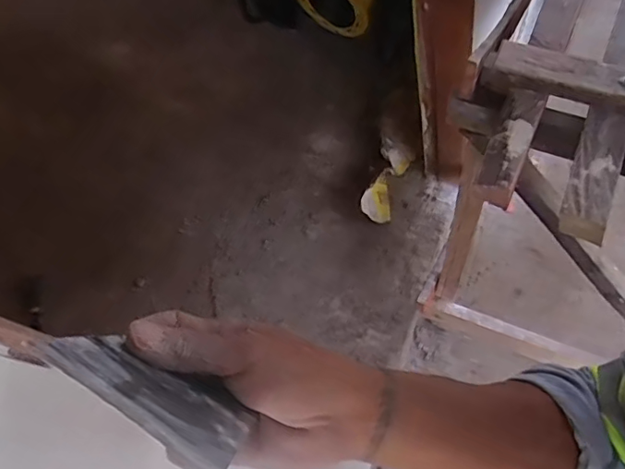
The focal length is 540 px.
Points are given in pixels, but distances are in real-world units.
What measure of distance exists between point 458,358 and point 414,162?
589 mm

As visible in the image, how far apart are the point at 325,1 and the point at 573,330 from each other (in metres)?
1.182

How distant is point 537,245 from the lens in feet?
5.125

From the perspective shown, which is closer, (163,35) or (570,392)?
(570,392)

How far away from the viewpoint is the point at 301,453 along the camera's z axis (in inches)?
11.81

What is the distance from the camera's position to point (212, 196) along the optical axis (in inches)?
70.32

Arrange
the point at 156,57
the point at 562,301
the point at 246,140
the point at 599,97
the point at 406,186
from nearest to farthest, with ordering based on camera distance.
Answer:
the point at 599,97 < the point at 562,301 < the point at 406,186 < the point at 246,140 < the point at 156,57

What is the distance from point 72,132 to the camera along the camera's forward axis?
7.688ft

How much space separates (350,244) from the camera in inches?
62.14

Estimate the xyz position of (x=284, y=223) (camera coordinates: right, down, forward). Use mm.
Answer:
(-80, -33, 1640)

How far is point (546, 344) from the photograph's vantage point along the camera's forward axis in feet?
4.006

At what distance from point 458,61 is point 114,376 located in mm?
1026

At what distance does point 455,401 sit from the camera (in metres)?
0.342

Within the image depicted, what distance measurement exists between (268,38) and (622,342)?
1.435 metres

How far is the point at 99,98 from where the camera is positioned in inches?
92.55

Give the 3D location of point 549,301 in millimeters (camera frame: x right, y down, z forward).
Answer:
(664, 189, 1456)

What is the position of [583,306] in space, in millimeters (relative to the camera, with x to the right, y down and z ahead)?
(747, 199, 1423)

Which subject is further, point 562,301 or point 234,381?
point 562,301

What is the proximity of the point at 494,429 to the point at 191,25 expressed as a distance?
198.1 centimetres

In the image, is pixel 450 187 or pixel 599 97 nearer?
pixel 599 97

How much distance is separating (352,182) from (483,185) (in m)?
1.056

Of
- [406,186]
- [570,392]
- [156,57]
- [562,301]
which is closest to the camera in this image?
[570,392]

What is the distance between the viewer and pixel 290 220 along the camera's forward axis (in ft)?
5.393
